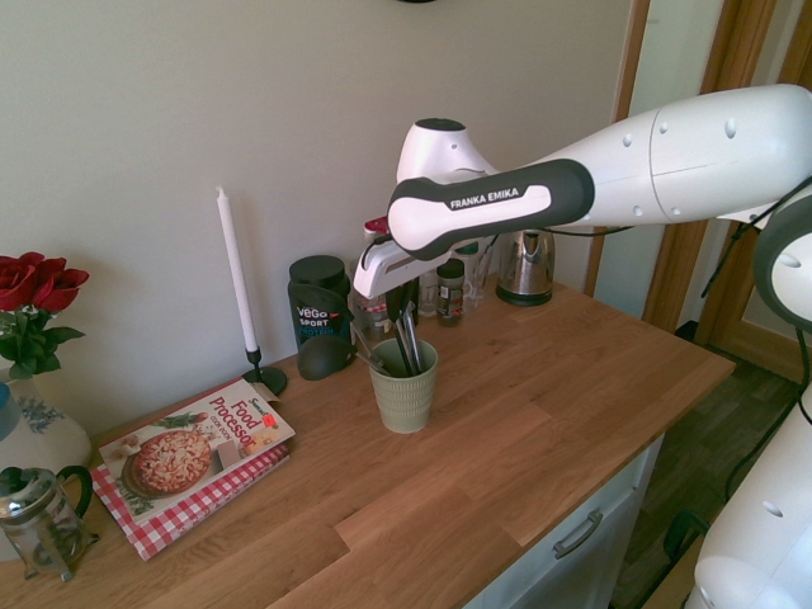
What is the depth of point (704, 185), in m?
0.418
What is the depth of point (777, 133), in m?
0.378
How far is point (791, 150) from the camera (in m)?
0.378
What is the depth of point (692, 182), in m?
0.422
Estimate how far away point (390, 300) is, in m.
0.849
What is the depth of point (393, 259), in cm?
74.1
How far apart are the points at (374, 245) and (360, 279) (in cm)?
6.2
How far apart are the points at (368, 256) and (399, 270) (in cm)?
7.1
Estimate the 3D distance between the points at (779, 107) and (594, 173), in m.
0.141
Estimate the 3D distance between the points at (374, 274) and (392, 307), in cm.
13.7
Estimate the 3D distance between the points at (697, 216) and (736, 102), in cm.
9.6
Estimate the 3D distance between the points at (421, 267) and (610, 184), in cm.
39.1
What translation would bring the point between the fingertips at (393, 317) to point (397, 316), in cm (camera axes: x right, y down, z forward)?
0.7, -0.3, -1.7
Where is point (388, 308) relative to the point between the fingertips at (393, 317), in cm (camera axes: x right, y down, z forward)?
-0.8, -1.6, -1.9
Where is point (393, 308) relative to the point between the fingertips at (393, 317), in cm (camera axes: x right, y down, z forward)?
0.1, -1.6, -3.1
